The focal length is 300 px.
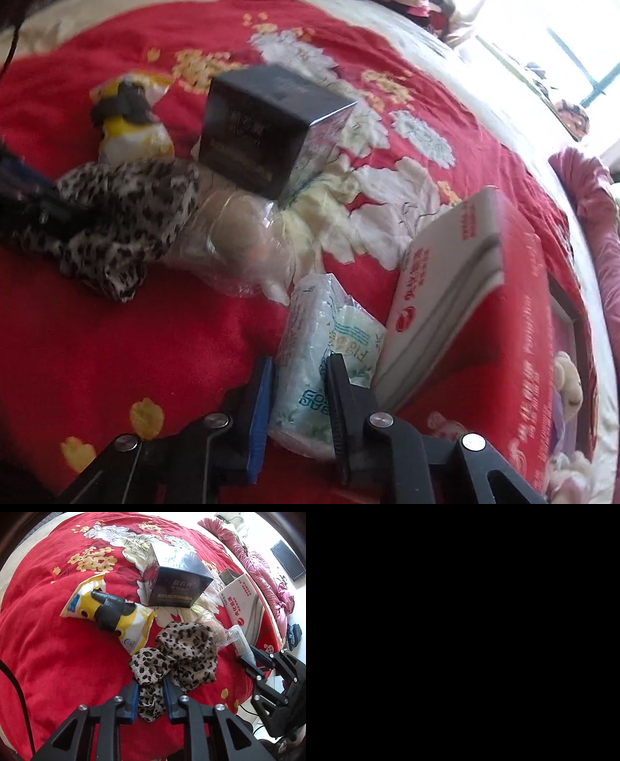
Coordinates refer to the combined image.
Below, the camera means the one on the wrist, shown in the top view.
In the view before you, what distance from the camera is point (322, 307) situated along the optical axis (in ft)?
0.424

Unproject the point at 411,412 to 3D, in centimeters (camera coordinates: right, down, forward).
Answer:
(4.3, 6.5, 10.7)

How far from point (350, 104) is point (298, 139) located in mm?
62

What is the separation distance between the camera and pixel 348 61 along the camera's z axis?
40.7cm

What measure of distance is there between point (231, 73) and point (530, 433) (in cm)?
24.3

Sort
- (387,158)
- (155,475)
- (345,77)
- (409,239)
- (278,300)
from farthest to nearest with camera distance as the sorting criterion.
1. (345,77)
2. (387,158)
3. (409,239)
4. (278,300)
5. (155,475)

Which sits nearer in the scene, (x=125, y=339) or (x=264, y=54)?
(x=125, y=339)

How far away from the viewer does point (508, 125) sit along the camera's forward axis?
0.777 m

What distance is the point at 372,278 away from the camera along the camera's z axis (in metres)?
0.189

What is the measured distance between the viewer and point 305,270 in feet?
0.573

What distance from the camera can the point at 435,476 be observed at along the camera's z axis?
60mm

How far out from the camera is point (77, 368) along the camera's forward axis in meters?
0.095

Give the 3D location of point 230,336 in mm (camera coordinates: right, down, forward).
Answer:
(-38, 40, 135)

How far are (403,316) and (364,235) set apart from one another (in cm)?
6.7

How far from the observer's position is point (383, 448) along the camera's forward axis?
0.066 m

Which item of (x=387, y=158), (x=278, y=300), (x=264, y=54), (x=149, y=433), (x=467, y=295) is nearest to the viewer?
(x=149, y=433)

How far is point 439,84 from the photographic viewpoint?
0.513 m

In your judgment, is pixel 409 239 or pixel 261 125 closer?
pixel 261 125

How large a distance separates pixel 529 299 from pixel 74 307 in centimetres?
21.6

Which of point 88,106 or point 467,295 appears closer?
point 467,295

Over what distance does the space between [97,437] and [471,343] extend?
161 mm

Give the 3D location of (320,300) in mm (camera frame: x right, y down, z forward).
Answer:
(5, 21, 131)

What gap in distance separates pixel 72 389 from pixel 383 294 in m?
0.180
